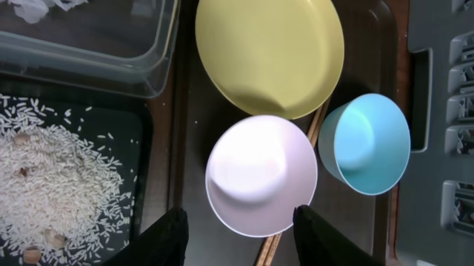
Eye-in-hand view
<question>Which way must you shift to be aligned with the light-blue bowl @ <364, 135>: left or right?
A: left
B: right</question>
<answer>B</answer>
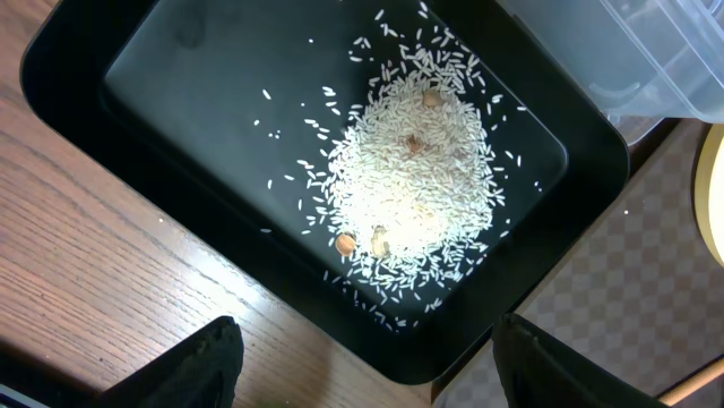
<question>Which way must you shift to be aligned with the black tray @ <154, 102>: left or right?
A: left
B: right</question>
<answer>A</answer>
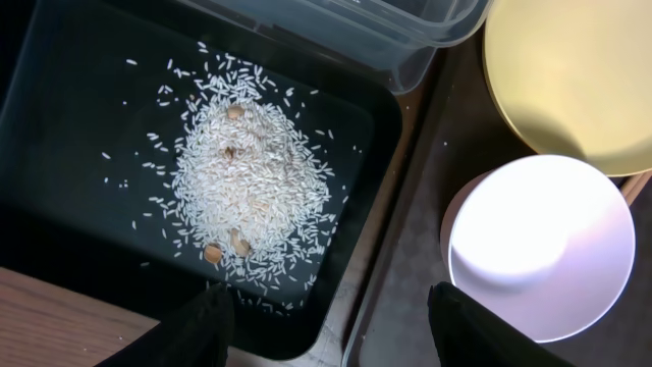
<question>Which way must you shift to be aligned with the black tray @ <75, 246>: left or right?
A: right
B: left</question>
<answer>B</answer>
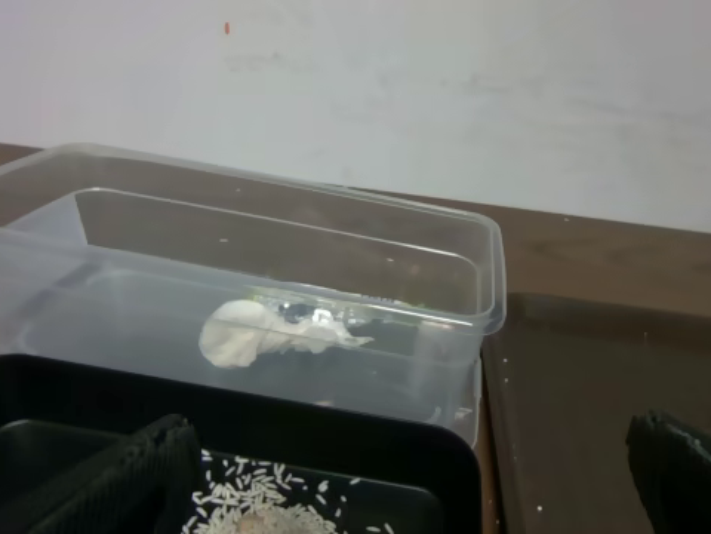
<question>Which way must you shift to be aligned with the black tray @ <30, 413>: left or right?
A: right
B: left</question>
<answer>B</answer>
